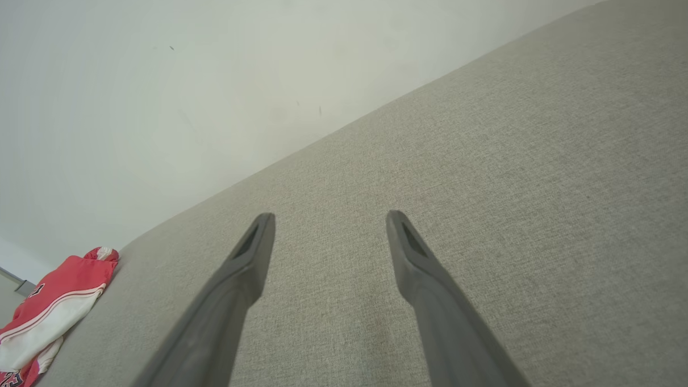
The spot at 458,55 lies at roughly 0.537 m from the camera.
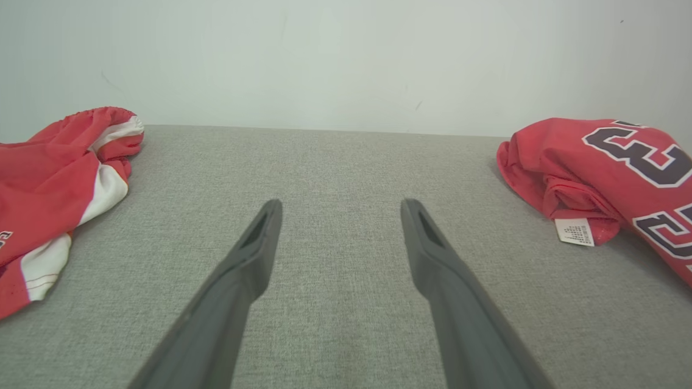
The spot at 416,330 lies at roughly 0.179 m from the camera.
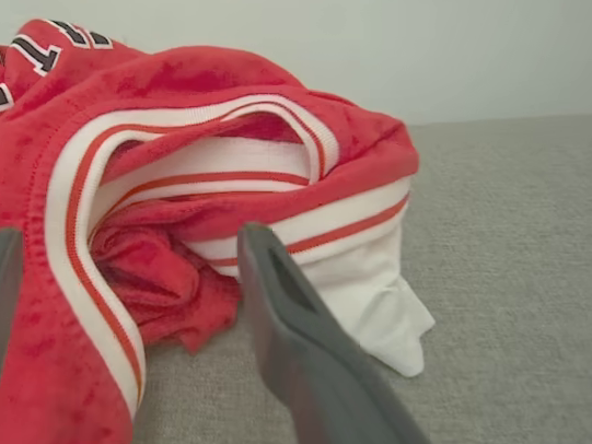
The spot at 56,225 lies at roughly 0.152 m from the camera.
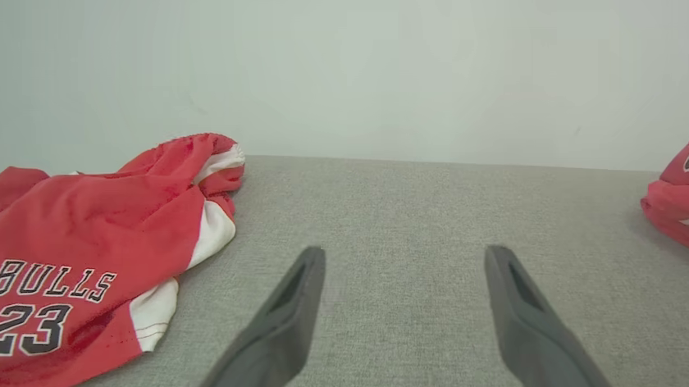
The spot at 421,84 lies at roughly 0.584 m from the camera.
